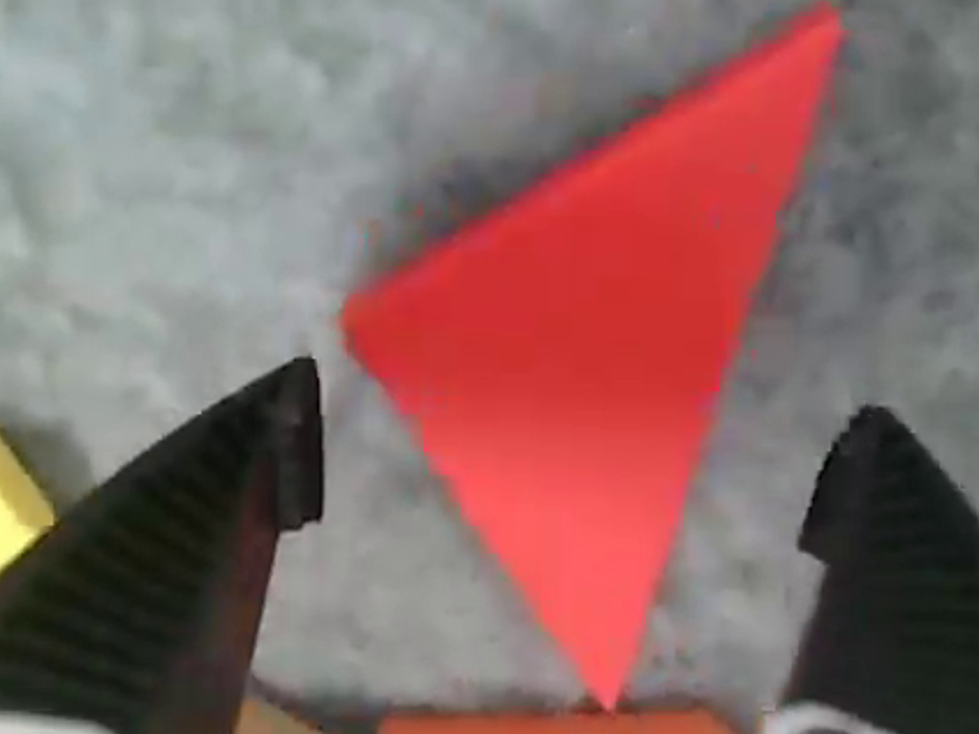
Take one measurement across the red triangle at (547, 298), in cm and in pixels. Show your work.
True size ~ 4.0 cm
Edges: (421, 255), (730, 360)
Size in pixels = sqrt((730 - 421)**2 + (360 - 255)**2) = 326 px
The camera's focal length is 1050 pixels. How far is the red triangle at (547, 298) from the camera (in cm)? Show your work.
Depth = focal length * true size / size in pixels = 1050 * 4.0 / 326 = 12.9 cm
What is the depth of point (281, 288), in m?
0.137
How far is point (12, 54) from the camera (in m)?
0.130
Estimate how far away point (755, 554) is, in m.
0.147
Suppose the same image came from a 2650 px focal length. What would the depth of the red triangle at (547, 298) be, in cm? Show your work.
Depth = focal length * true size / size in pixels = 2650 * 4.0 / 326 = 32.5 cm
